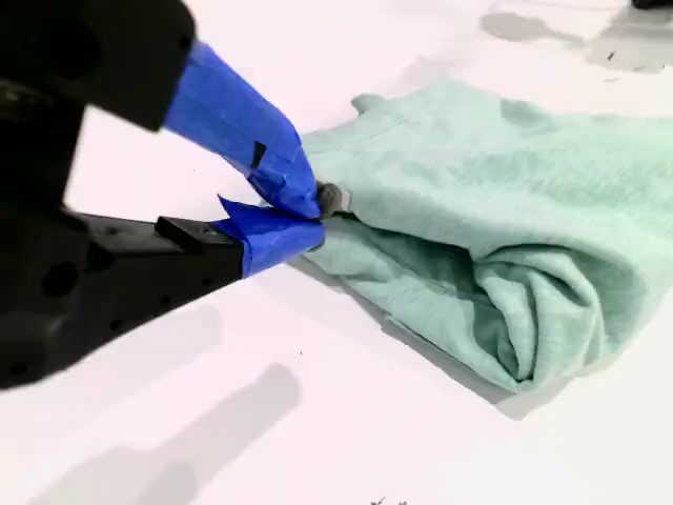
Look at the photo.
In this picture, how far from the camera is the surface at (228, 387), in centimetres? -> 14.9 centimetres
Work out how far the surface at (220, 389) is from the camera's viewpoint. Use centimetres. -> 14.9 centimetres
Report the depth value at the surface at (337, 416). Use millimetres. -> 143 millimetres
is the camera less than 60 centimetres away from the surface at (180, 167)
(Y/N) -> Y
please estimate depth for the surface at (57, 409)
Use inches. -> 5.7 inches
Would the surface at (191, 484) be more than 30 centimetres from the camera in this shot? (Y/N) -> N
